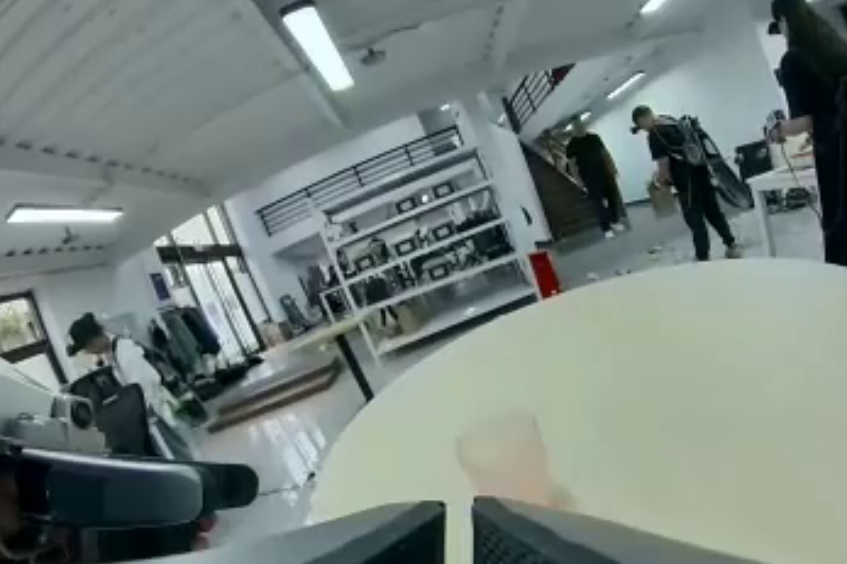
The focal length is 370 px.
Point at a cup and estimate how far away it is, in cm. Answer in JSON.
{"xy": [508, 452], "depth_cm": 28.0}
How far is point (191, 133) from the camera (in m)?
2.798
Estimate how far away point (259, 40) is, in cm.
209.5
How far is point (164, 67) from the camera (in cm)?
183.4
